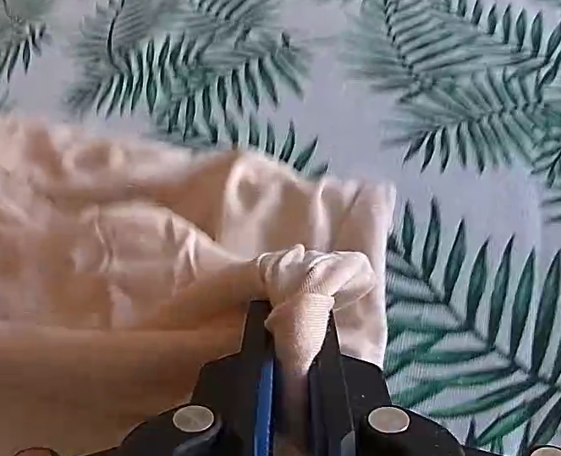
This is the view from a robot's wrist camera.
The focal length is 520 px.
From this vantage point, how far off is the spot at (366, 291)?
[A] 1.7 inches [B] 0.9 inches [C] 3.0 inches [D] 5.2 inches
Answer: [D]
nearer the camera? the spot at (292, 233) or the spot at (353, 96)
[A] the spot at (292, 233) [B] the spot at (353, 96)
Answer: [A]
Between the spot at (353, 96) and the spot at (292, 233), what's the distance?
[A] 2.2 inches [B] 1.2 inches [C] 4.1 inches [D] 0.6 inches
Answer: [C]
